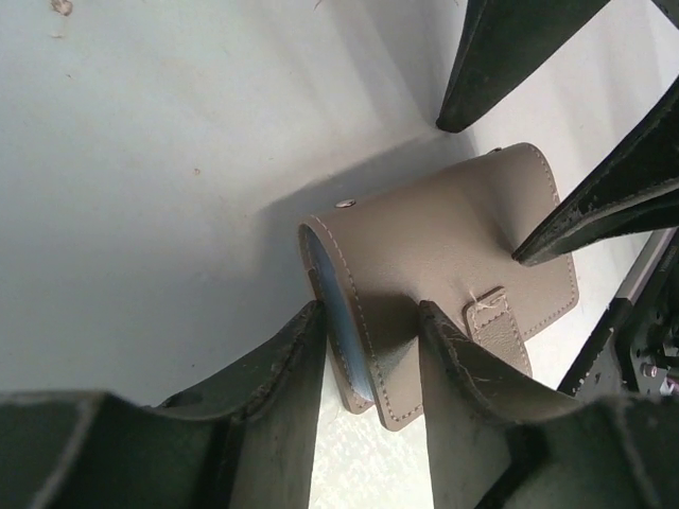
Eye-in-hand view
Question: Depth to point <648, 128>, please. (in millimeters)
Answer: It's 95 millimeters away.

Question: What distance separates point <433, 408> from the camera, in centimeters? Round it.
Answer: That's 10 centimeters.

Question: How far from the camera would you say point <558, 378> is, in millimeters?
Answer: Depth: 253 millimeters.

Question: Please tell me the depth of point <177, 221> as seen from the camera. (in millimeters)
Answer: Estimated at 128 millimeters.

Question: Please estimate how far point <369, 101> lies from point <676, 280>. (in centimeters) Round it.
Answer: My estimate is 29 centimeters.

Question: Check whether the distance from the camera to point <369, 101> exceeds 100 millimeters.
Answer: Yes.

